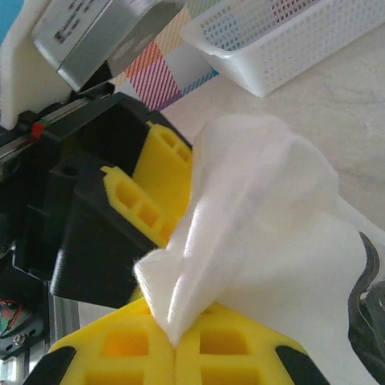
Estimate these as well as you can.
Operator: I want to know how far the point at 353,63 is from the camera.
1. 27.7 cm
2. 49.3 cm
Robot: 2
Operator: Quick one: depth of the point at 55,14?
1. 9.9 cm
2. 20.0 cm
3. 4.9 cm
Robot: 1
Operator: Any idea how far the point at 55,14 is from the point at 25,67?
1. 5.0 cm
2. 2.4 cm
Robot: 2
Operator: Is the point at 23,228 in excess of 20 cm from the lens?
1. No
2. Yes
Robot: 1
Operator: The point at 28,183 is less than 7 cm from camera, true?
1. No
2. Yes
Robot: 1
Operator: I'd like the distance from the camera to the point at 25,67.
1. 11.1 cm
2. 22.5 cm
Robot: 1
